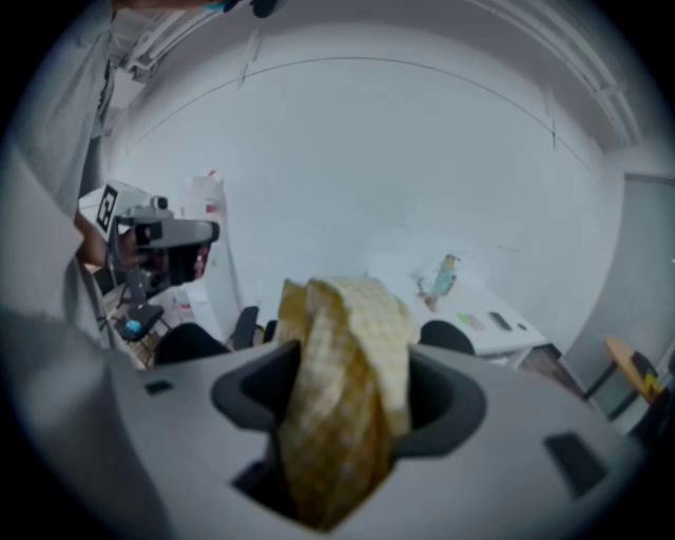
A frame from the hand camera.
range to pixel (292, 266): 110.5 cm
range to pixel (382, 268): 101.6 cm
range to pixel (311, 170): 87.7 cm
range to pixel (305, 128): 78.7 cm
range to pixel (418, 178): 80.7 cm
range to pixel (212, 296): 99.9 cm
